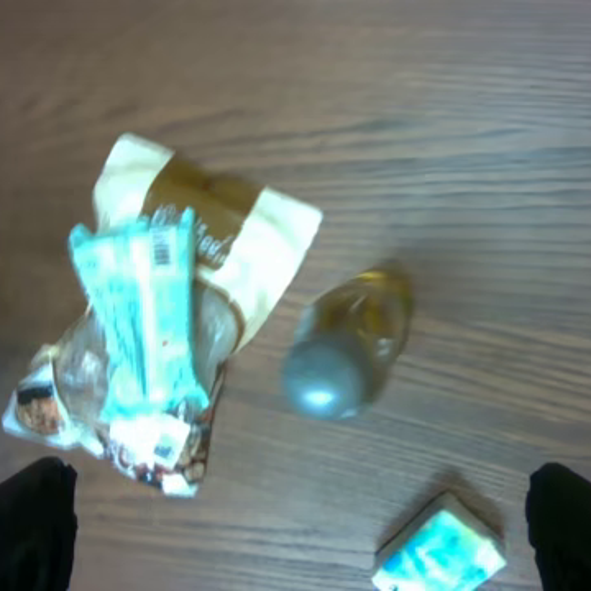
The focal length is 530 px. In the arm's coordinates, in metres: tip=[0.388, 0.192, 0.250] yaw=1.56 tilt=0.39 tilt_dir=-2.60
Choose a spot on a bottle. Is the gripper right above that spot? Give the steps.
Bottle: pixel (350, 335)
Spot straight below the gripper: (378, 355)
Error right in the image: about -0.012 m
Error up in the image: about 0.007 m
Image right, in the arm's axes = (cos(yaw), sin(yaw)) = (cos(1.56), sin(1.56)) = (0.011, 1.000)
Image up, in the arm's axes = (-sin(yaw), cos(yaw)) = (-1.000, 0.011)
Move = error right * image right + error up * image up = -0.012 * (0.011, 1.000) + 0.007 * (-1.000, 0.011) = (-0.007, -0.012) m
Target = tip + move = (0.388, 0.192) + (-0.007, -0.012) = (0.381, 0.180) m
Distance to move = sqrt((-0.007)^2 + (-0.012)^2) = 0.014 m
Lined up (within 0.02 m)? 0.014 < 0.02, so yes
